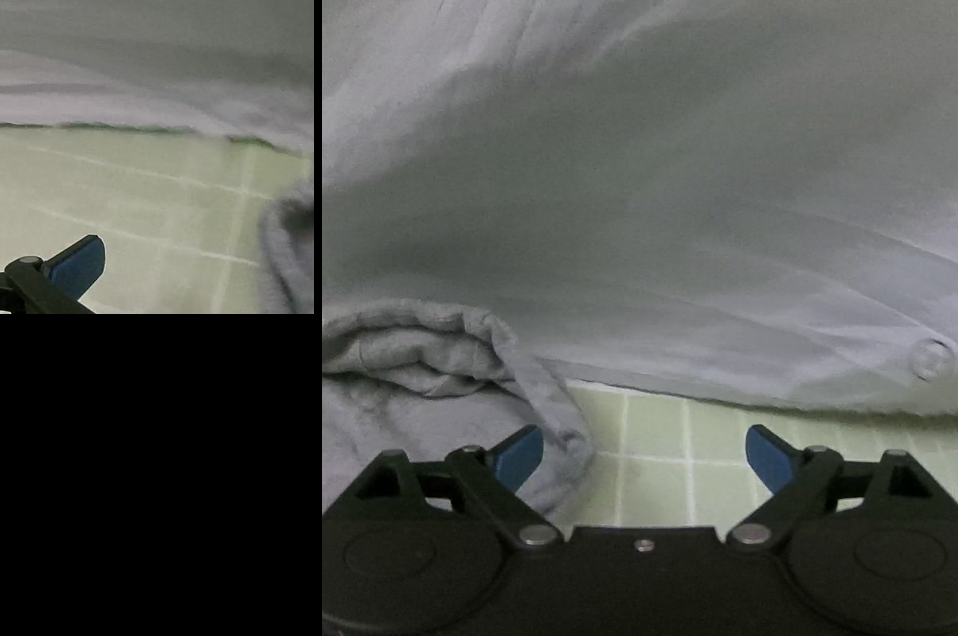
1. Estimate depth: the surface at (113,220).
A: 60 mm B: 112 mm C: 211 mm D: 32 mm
C: 211 mm
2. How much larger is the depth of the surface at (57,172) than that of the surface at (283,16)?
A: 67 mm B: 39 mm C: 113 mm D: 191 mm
A: 67 mm
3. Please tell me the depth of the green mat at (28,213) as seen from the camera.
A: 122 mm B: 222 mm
B: 222 mm
